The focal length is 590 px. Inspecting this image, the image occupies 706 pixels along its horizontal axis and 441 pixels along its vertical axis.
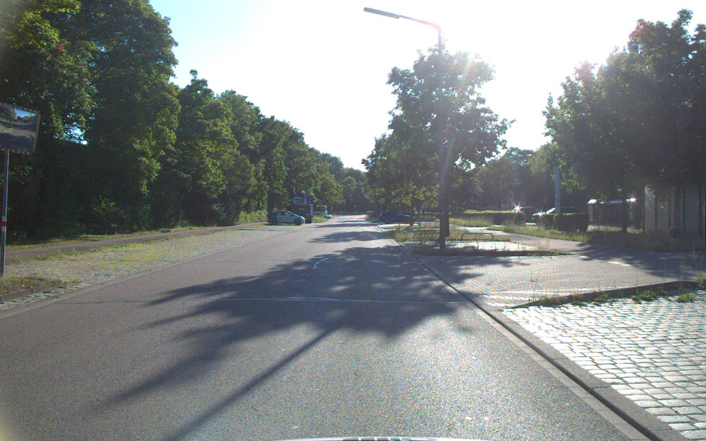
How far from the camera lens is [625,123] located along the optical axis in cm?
2904

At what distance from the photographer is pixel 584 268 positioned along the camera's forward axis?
14386 millimetres

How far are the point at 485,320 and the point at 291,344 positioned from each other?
3.01 m

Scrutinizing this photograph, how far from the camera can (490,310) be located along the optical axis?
9.18m

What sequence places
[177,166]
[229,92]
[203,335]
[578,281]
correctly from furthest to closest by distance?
[229,92] > [177,166] > [578,281] > [203,335]

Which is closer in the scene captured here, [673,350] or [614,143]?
[673,350]

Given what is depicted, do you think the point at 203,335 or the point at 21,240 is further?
the point at 21,240

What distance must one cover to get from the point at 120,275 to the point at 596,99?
26316 mm

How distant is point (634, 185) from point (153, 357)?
4080cm

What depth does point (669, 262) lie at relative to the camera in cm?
1496

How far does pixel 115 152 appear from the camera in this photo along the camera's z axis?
30388mm

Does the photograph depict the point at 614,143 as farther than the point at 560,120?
No

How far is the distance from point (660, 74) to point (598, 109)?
4.43 m

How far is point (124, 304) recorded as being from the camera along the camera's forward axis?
10041 millimetres

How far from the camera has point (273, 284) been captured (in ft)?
39.5

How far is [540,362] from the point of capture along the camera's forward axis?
6.18 meters

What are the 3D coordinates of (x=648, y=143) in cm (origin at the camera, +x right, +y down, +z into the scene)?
(1349, -324, 2761)

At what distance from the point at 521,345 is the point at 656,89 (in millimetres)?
27727

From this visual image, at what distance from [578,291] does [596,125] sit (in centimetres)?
2376

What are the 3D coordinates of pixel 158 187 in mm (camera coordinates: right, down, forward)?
(-13345, -1864, 39551)

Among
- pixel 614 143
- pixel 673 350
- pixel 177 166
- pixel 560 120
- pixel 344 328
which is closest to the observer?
pixel 673 350

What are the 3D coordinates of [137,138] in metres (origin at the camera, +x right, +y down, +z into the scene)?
(-10.81, -3.66, 28.97)

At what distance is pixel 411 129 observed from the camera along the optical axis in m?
31.7
